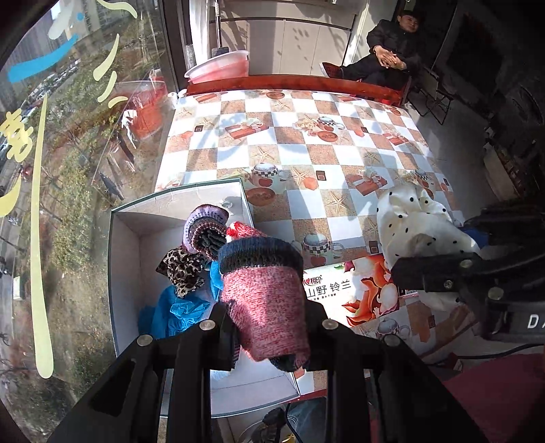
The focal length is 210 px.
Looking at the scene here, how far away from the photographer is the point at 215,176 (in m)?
0.396

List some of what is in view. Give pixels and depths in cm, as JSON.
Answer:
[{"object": "knitted sock roll", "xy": [264, 300], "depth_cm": 7.3}, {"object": "white box", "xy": [124, 259], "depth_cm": 26.2}]

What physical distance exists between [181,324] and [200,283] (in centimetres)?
6.7

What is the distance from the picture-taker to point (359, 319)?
0.243m

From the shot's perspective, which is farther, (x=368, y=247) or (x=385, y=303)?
(x=368, y=247)

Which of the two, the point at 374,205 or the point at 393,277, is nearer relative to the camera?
the point at 393,277

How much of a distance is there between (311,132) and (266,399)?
20.73 inches

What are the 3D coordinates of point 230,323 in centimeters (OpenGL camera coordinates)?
(-1.5, -3.7, -7.8)

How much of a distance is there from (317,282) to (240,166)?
0.275 m

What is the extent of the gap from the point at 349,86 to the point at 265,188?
826 mm

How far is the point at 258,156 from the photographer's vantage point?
42.1 centimetres

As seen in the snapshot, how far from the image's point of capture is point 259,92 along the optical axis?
50.9cm

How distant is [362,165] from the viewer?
1.419 feet

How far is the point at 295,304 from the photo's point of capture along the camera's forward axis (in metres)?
0.077

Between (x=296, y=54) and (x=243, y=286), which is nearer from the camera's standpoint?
(x=243, y=286)

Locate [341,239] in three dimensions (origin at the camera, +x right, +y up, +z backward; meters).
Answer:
(0.133, -0.011, -0.357)

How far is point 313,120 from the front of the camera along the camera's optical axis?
48.3cm

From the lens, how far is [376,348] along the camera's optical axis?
6.6cm
